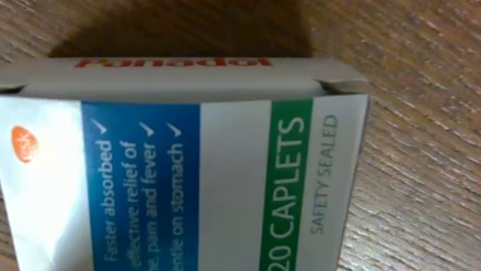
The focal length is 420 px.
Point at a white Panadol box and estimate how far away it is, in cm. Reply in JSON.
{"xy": [175, 159], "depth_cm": 5.6}
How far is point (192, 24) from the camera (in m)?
0.075
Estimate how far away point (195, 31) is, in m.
0.075
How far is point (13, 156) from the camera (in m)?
0.057
